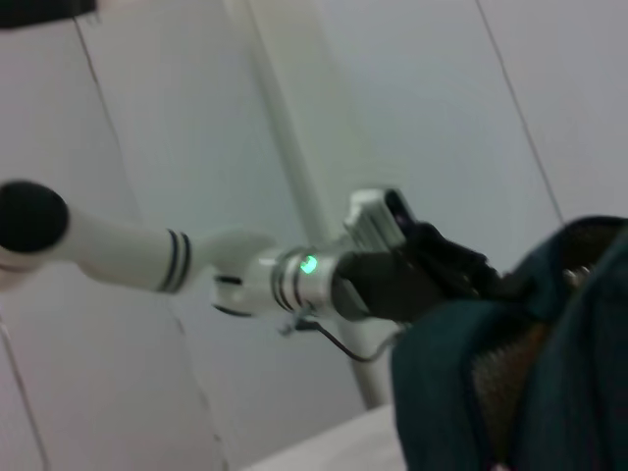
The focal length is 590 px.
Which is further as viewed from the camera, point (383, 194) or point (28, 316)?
point (28, 316)

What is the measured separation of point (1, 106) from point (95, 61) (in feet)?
0.817

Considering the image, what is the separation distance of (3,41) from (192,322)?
837mm

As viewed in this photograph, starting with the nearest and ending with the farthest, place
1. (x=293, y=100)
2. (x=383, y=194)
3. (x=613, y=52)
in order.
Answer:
(x=383, y=194), (x=613, y=52), (x=293, y=100)

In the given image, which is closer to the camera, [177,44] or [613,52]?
[613,52]

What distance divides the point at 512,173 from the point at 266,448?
1.038 meters

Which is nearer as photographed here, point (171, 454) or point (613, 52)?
point (613, 52)

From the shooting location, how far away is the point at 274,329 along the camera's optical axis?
5.007ft

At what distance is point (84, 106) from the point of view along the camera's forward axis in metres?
1.497

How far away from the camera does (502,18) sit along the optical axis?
72.4cm

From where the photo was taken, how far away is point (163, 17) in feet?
5.020

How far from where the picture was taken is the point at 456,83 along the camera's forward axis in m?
0.834

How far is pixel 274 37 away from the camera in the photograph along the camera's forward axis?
53.12 inches

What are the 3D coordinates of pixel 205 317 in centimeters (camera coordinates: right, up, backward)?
(-29.4, -20.3, -152.0)

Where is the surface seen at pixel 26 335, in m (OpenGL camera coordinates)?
(-0.701, -0.231, -1.427)

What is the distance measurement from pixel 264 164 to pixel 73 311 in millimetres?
592

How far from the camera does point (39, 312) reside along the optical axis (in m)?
1.442

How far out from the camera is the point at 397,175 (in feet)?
3.422

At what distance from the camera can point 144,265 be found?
0.496m

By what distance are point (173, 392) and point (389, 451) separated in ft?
3.273

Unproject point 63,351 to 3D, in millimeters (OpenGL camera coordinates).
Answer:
(-622, -275, -1449)

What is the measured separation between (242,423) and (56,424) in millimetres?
440

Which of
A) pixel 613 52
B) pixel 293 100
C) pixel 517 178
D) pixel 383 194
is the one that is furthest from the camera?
pixel 293 100
